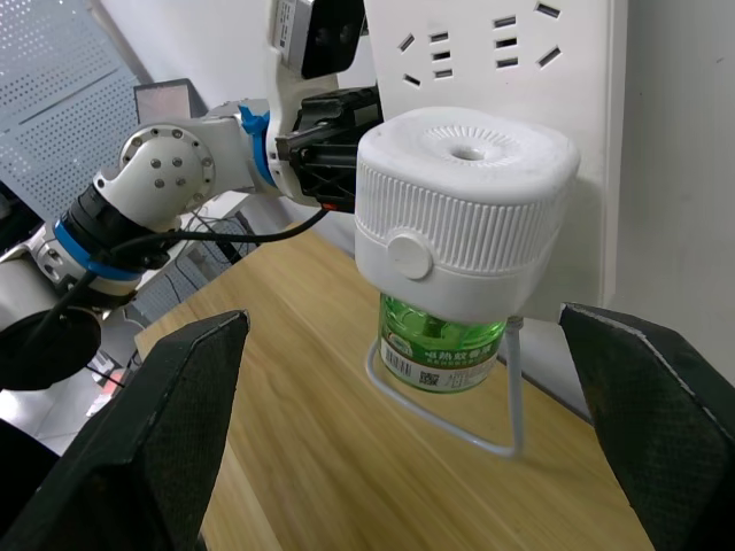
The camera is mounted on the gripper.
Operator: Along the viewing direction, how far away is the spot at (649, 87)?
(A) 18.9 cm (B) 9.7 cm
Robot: A
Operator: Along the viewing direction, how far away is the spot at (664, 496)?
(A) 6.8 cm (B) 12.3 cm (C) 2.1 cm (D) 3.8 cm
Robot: A
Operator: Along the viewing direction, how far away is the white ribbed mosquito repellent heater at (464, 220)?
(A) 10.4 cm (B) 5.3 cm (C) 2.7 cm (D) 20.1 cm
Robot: A
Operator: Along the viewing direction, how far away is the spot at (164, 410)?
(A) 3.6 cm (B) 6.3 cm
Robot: B
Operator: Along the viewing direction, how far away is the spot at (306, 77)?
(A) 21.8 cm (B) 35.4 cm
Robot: A
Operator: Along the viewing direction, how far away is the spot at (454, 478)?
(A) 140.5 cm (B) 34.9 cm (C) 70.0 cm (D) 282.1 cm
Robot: B
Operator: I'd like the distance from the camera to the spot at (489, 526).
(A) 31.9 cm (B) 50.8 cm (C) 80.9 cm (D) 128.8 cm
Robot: A
